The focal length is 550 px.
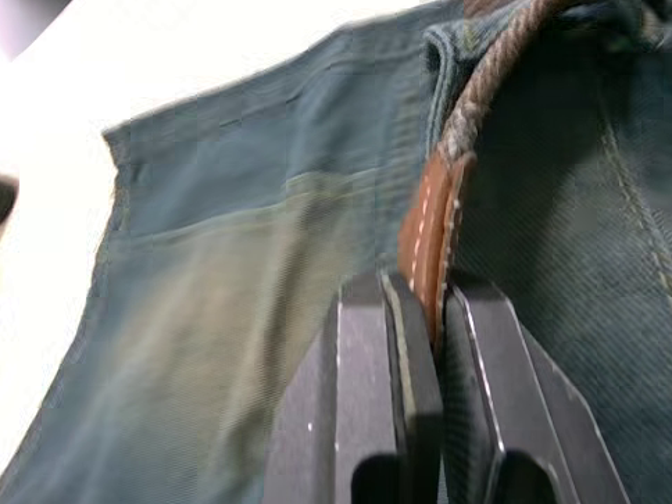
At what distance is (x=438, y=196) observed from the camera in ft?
0.268

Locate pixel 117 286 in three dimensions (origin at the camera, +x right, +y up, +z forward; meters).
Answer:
(-0.110, -0.018, 0.282)

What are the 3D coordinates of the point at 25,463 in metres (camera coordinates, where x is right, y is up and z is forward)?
(-0.152, -0.104, 0.273)

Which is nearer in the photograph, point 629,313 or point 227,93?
point 629,313

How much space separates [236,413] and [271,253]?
56 mm

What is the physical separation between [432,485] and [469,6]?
15.1 centimetres

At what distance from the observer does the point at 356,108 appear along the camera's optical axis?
19.7 centimetres

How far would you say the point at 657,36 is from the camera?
0.345ft

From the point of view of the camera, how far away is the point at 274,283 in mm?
187

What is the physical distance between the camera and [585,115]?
0.111m

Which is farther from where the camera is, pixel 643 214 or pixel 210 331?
pixel 210 331

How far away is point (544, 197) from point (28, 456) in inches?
10.97

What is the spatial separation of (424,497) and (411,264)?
0.108 ft

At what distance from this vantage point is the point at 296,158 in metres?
0.204

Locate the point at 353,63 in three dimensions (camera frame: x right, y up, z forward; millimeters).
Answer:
(7, 70, 205)

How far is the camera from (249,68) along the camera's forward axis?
0.843ft

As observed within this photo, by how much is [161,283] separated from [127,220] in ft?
0.225

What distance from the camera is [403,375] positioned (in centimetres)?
6.5

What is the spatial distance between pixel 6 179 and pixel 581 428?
479mm

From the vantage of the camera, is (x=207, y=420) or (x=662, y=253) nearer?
(x=662, y=253)

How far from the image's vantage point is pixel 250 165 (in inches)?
9.32

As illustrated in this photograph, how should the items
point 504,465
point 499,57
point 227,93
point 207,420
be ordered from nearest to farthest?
point 504,465 < point 499,57 < point 207,420 < point 227,93

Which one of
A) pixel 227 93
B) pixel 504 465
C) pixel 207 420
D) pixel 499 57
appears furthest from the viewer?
pixel 227 93
